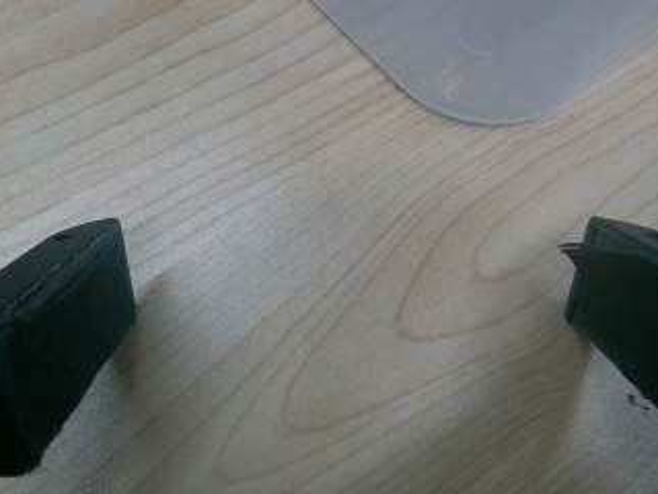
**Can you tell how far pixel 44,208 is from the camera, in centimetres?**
10.4 centimetres

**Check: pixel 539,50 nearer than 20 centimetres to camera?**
yes

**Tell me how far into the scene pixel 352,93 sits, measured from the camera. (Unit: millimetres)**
119 millimetres

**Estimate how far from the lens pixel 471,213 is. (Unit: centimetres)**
10.9 centimetres

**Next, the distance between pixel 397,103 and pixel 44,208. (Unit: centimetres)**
9.2 centimetres

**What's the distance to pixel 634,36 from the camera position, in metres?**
0.131 metres

